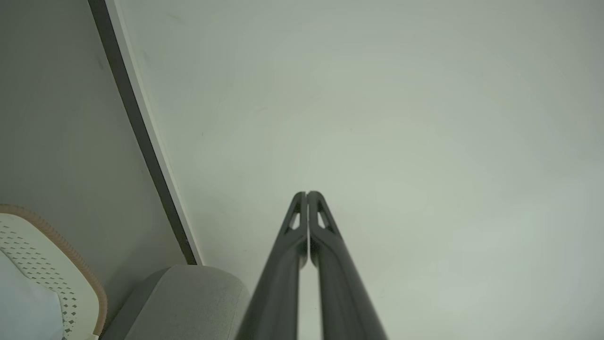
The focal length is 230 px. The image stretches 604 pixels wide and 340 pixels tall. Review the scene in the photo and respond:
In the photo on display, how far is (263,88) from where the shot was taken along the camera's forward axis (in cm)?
57.4

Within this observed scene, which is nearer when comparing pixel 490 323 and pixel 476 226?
pixel 476 226

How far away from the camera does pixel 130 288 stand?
2.115 feet

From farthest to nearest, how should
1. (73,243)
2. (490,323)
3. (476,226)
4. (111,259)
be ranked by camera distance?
(490,323) > (476,226) > (111,259) > (73,243)

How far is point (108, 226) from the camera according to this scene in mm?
571

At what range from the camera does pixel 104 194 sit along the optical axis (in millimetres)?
555

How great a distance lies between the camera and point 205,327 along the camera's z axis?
1.723 ft

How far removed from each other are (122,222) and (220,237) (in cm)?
32.5

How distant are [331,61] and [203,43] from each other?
0.302 m

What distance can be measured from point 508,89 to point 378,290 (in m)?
0.868

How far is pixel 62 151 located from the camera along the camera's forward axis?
1.480 feet

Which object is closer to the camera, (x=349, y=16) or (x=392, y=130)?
(x=349, y=16)

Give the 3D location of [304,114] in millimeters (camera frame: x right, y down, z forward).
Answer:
(4, -174, 607)

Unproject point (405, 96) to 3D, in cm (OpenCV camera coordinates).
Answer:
(25.7, -21.2, 57.4)

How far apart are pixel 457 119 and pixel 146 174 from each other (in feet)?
2.993

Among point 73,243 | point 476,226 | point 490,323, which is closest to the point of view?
point 73,243

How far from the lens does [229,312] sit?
575 millimetres

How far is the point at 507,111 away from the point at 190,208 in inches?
38.58

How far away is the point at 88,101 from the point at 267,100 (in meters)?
0.410

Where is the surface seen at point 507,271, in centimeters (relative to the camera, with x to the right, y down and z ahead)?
(85.1, 38.0, 91.7)

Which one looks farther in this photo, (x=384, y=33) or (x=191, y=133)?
(x=191, y=133)

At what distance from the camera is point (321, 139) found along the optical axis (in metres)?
0.643

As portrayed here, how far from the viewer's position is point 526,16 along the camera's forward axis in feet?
1.521
